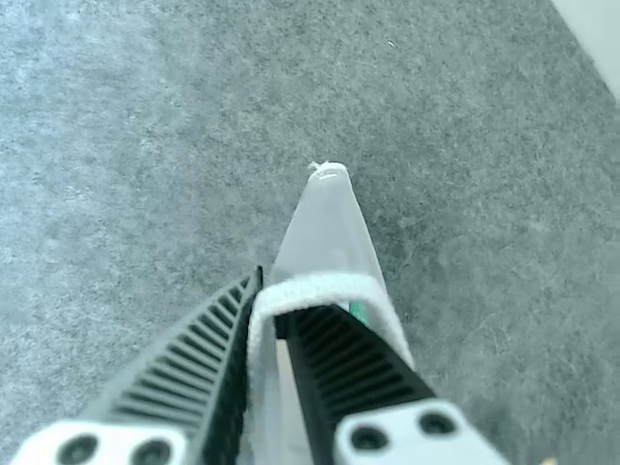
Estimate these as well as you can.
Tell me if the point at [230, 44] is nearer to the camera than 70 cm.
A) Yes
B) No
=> A) Yes
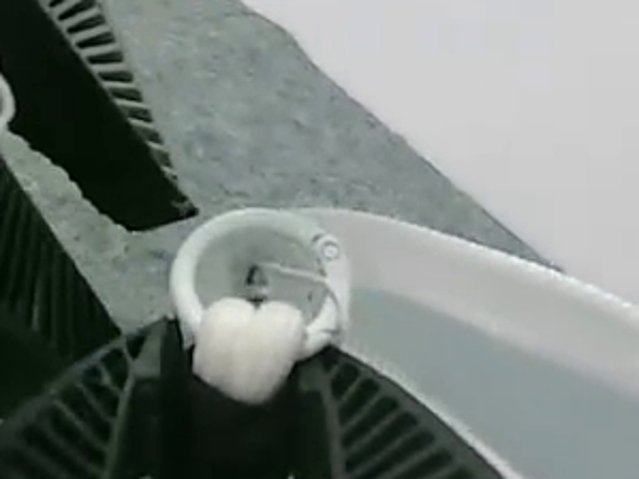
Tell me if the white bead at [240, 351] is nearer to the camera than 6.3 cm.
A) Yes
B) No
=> B) No
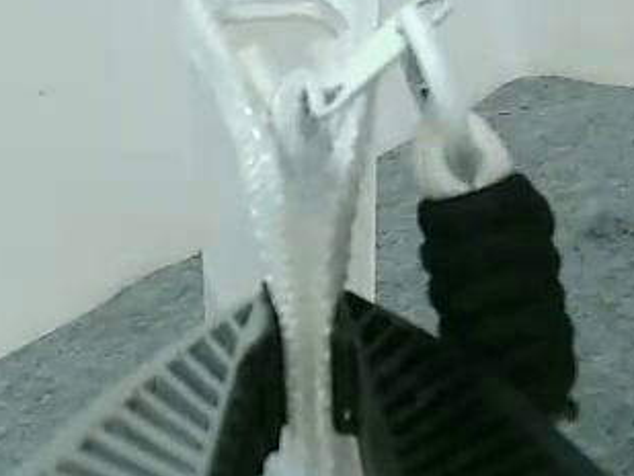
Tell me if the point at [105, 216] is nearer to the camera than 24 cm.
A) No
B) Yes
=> A) No
